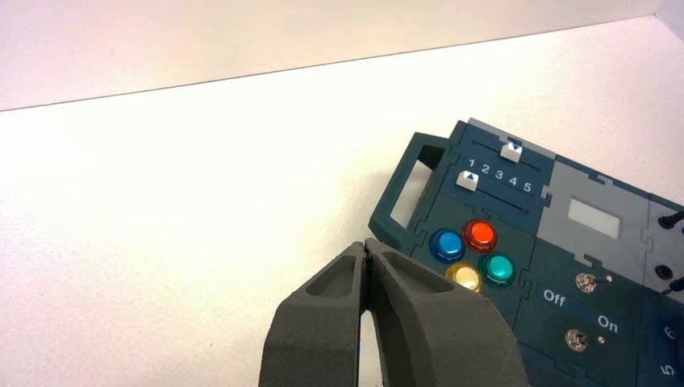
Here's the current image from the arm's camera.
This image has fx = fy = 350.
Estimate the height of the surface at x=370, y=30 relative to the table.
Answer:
4.7 cm
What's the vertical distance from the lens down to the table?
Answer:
37.8 cm
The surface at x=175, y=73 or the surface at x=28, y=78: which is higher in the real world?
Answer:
the surface at x=28, y=78
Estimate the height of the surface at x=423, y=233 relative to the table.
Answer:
8.5 cm
